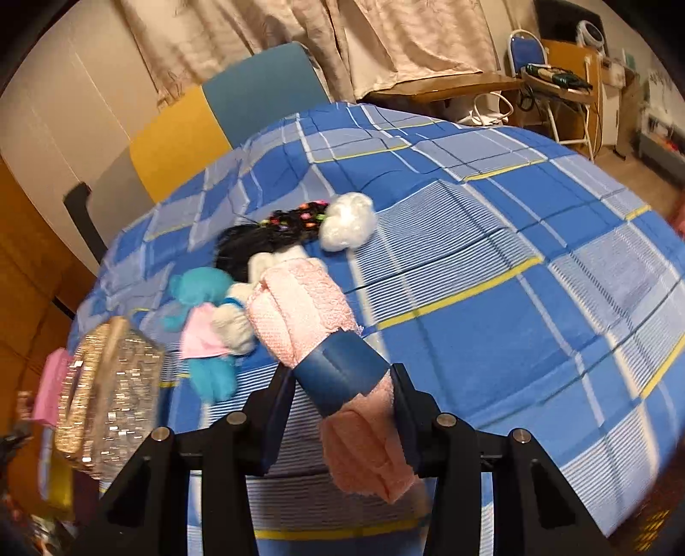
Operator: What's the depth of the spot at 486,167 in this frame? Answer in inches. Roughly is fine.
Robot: The z-distance from the camera to the spot at 486,167 is 12 inches.
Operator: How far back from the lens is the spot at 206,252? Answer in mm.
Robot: From the viewpoint of this photo, the spot at 206,252 is 414 millimeters away.
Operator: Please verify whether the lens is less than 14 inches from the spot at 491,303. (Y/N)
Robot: Y.
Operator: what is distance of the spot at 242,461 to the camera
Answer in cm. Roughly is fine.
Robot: The camera sees the spot at 242,461 at a depth of 6 centimeters.
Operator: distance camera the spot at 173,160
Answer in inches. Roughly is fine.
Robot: The distance from the camera to the spot at 173,160 is 28 inches.
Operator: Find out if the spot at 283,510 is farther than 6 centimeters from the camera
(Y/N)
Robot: Y.
